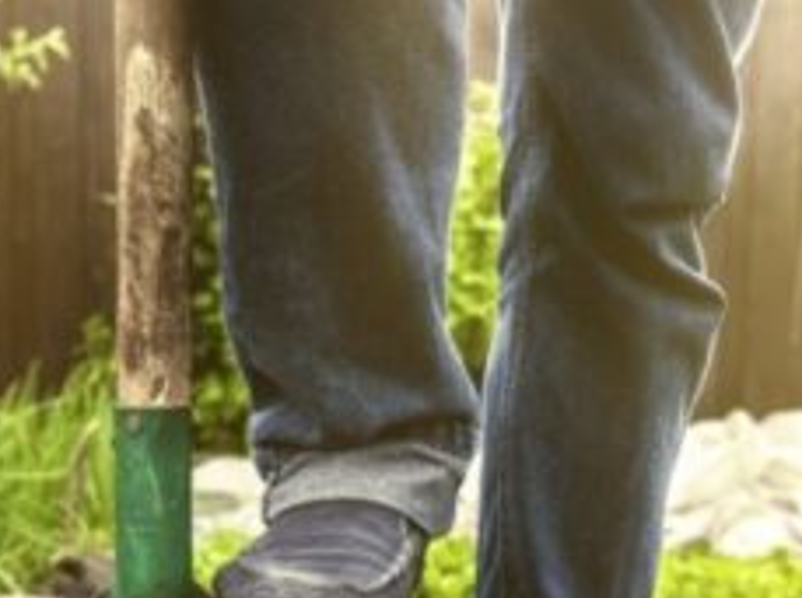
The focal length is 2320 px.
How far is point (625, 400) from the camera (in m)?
1.579
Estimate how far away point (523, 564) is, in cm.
160.6
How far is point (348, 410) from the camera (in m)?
1.490
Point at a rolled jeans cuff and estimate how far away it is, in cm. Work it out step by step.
Position in the image: (376, 477)
Edge pixels: (267, 480), (467, 473)
Span in pixels = sqrt((467 - 267)^2 + (480 - 473)^2) = 200 px
Real span ≈ 12.9 cm
Depth = focal length * real span / span in pixels = 2320 * 12.9 / 200 = 149.6 cm
